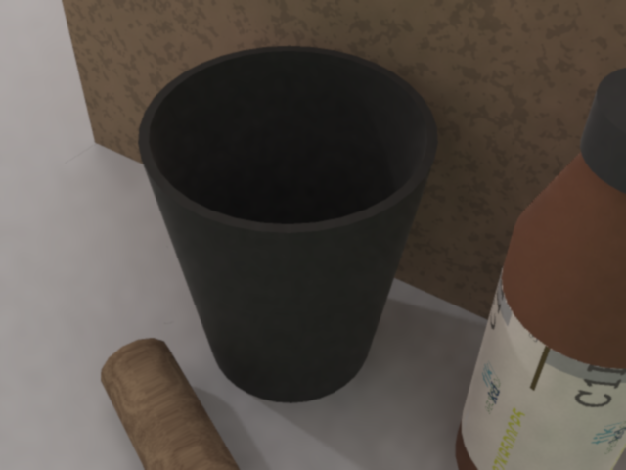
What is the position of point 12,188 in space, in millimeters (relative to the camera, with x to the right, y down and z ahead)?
(-133, -21, 349)

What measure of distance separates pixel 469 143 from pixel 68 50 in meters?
0.26

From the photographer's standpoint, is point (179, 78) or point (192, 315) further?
point (192, 315)

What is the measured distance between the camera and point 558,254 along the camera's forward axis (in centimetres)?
17.6

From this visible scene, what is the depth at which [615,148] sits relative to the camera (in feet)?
0.51

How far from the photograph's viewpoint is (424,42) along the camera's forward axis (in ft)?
0.78

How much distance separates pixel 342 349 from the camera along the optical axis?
25.3 cm

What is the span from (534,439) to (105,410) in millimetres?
144

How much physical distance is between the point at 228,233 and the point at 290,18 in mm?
95

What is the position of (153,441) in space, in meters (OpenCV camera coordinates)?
(-0.048, 0.062, 0.237)

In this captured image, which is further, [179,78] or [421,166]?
[179,78]

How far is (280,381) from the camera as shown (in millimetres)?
261

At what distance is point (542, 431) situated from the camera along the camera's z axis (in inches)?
8.19

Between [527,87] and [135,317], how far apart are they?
0.17m

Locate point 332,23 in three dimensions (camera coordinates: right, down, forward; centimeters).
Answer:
(0.6, -6.8, 25.3)

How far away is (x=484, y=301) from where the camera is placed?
295 mm

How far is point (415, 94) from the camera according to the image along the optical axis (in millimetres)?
237

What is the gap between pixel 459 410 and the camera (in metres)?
0.27

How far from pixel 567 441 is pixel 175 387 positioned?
0.388 ft

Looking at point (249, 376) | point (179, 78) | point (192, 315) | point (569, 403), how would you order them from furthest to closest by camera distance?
point (192, 315), point (249, 376), point (179, 78), point (569, 403)

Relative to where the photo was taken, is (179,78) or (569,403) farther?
(179,78)

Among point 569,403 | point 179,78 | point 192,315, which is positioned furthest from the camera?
point 192,315

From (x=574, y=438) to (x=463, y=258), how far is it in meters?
0.09
